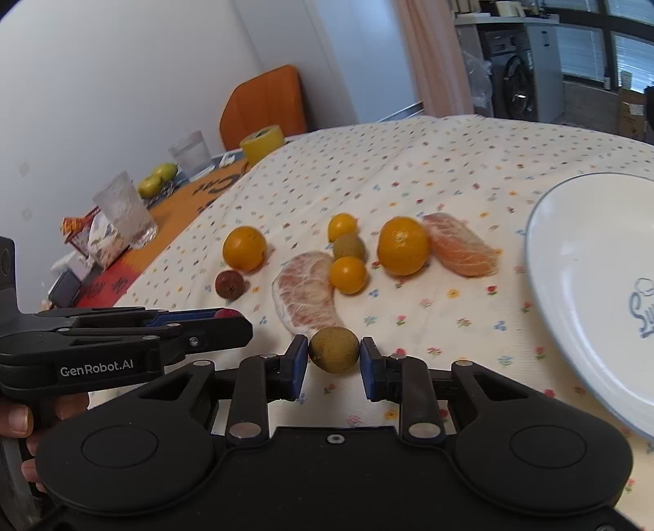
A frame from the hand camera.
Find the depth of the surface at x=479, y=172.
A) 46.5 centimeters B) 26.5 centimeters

B) 26.5 centimeters

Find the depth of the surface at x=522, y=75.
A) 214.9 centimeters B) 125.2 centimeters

B) 125.2 centimeters

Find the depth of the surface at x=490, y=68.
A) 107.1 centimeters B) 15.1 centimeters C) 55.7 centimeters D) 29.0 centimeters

A) 107.1 centimeters

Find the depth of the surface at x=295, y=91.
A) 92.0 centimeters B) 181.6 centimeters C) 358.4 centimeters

A) 92.0 centimeters

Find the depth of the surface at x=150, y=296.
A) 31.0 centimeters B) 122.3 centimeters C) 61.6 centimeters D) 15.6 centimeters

A) 31.0 centimeters

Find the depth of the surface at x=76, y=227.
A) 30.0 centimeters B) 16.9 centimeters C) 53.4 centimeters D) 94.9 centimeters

C) 53.4 centimeters

